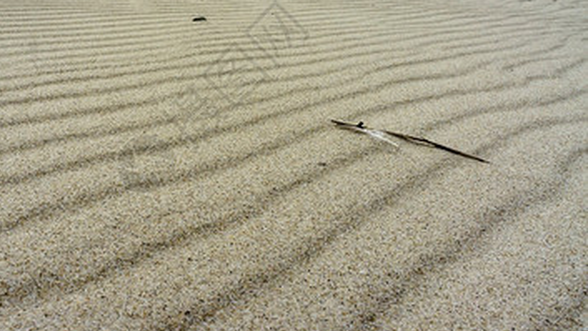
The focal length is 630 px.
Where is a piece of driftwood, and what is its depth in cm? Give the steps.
Pixel: (402, 137)
Edge pixels: (332, 120), (488, 162)
Apparent size = √((488 - 332)² + (162 - 120)²) = 162 px
Real size ≈ 20.0 cm
Distance = focal length × real size / apparent size = 630 × 20.0 / 162 = 77.8 cm
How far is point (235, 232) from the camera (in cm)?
59.4
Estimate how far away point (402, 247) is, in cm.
57.8
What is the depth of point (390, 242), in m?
0.585
